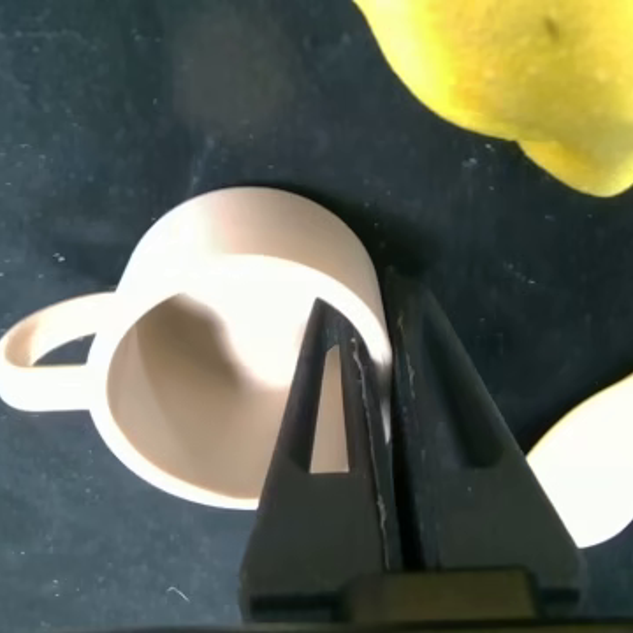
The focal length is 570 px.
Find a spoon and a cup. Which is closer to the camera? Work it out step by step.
Spoon: at (598, 458), depth ≈ 15.3 cm
Cup: at (250, 254), depth ≈ 9.7 cm
Depths: 9.7 < 15.3
Answer: cup
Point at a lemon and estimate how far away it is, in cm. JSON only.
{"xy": [582, 78], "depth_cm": 5.7}
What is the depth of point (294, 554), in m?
0.07
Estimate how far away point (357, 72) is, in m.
0.10
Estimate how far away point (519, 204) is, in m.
0.12
